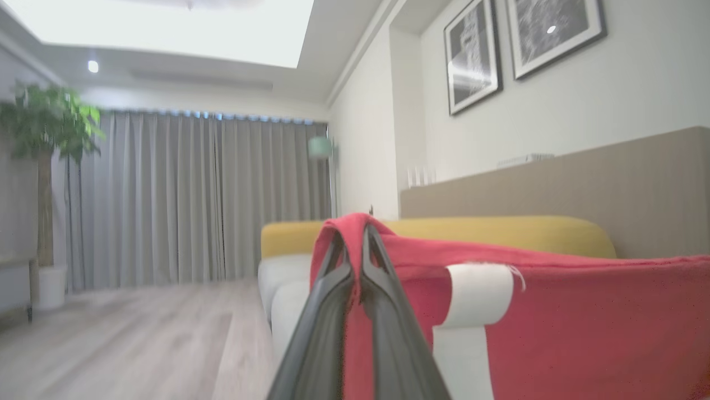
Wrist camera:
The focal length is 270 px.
<question>Which is closer: the point at x=255, y=336, the point at x=332, y=21?</question>
<answer>the point at x=255, y=336</answer>
<question>Which is closer: the point at x=120, y=133, the point at x=538, y=220?</question>
<answer>the point at x=538, y=220</answer>
<question>Which is closer: the point at x=346, y=31, the point at x=199, y=364?</question>
<answer>the point at x=199, y=364</answer>
<question>How far away does the point at x=500, y=207 sit from the point where this was shot?</question>
<answer>1.19 metres</answer>
<question>Q: distance between the point at x=332, y=21 and the point at x=255, y=336?</question>
<answer>2.53 metres</answer>
<question>The point at x=538, y=220 is how far from the point at x=346, y=31?</question>
<answer>2.41 metres</answer>
